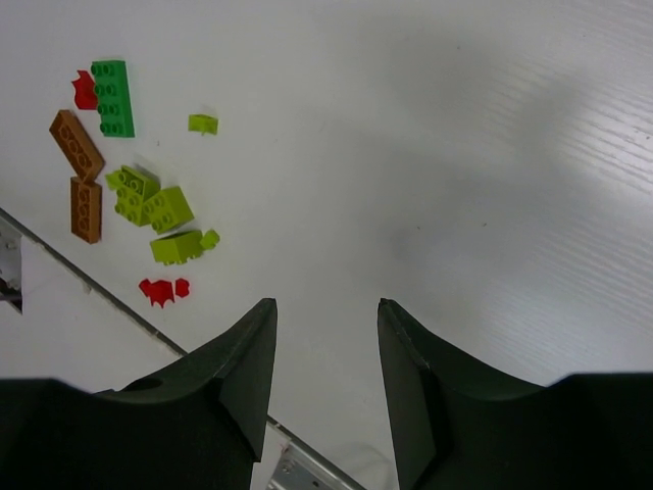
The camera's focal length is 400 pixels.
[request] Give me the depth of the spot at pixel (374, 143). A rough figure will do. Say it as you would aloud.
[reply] Twenty-six centimetres
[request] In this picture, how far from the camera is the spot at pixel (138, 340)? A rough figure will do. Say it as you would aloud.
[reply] Forty-four centimetres
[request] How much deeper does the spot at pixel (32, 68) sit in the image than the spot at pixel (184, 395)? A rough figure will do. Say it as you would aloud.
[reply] Thirty-three centimetres
